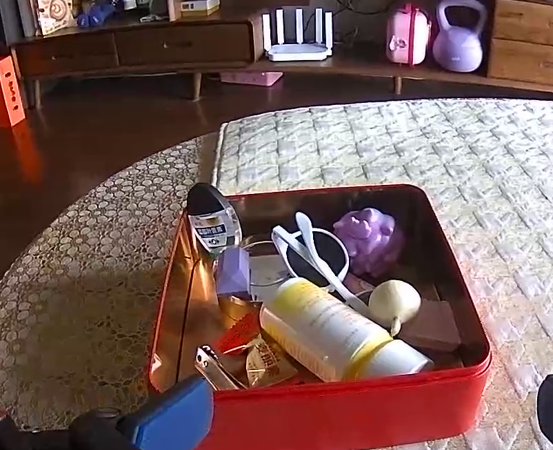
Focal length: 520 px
[request] Distance from the point at [209, 13] to the red tin at [313, 418]?
[reply] 184.9 centimeters
[request] The red tin at [313, 418] or the point at [197, 346], farther from camera?
[reply] The point at [197, 346]
[request] 100 centimeters — is the point at [98, 170] closer than that to the camera? Return a boolean.
[reply] False
[request] From the point at [283, 177], how far is the point at [203, 92]?
[reply] 166.4 centimeters
